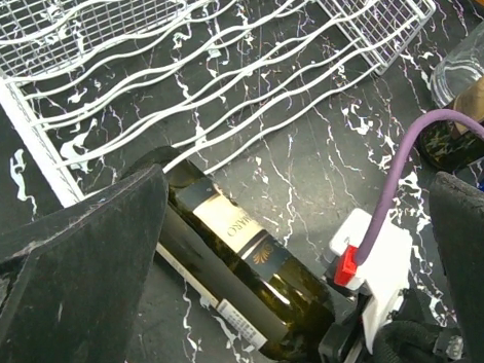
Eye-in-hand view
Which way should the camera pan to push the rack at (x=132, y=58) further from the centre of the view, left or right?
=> Right
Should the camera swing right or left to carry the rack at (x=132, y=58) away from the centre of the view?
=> Right
